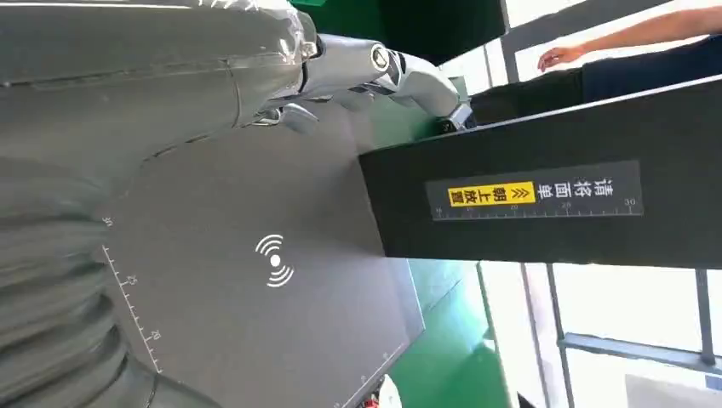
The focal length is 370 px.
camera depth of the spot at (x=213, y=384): 22.5 centimeters
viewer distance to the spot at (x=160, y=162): 22.2 centimeters
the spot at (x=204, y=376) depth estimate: 22.3 centimeters
